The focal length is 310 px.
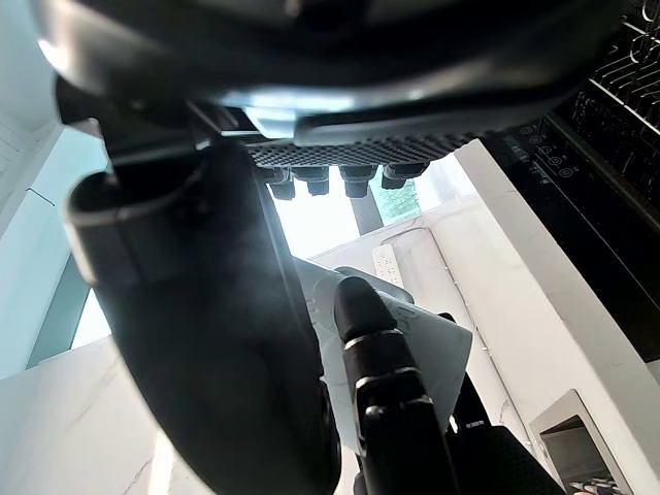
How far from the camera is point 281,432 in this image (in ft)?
0.225

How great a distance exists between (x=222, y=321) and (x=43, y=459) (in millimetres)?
1439

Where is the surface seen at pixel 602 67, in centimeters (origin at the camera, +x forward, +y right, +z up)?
(50.1, 43.7, 30.2)

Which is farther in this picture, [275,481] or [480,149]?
[480,149]

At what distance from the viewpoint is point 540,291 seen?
1.073 feet

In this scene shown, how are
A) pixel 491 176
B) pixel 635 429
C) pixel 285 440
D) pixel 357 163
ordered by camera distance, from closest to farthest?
pixel 285 440
pixel 357 163
pixel 635 429
pixel 491 176

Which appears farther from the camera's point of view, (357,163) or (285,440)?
(357,163)

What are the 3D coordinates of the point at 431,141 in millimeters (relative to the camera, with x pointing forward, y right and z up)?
(70, 22, 25)

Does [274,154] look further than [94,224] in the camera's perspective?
Yes

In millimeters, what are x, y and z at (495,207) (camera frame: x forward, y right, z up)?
(392, 201, 56)

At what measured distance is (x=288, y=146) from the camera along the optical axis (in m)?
0.078

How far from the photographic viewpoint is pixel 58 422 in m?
1.027

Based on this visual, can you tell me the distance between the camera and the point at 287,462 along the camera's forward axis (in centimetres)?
7.2

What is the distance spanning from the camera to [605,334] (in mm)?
282

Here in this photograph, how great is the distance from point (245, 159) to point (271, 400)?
0.164 feet

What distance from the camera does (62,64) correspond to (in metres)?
0.045

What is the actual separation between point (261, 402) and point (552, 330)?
37.8cm

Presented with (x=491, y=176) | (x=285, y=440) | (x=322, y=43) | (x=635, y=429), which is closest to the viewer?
(x=322, y=43)

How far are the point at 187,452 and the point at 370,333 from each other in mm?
61

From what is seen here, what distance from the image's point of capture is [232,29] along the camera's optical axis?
1.63 inches

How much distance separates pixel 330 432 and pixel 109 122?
0.084m

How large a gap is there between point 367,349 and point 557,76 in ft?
0.268

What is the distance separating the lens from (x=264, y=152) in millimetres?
81
